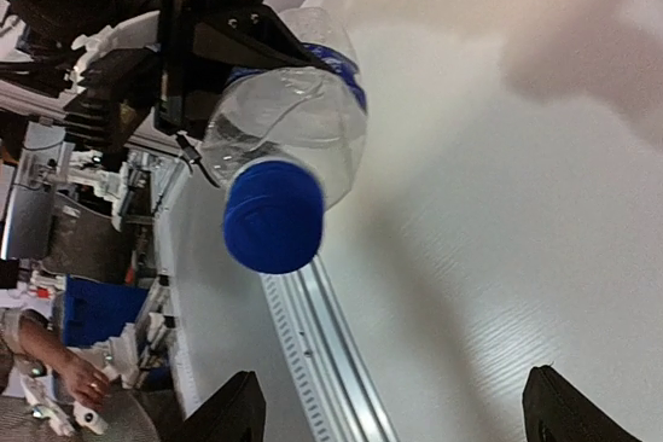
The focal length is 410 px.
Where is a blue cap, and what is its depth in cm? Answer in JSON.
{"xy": [274, 209], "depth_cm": 10.9}
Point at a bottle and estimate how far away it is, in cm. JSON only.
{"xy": [283, 145], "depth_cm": 15.0}
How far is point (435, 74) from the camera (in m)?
0.451
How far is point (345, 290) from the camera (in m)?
0.469
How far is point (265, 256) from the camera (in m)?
0.113
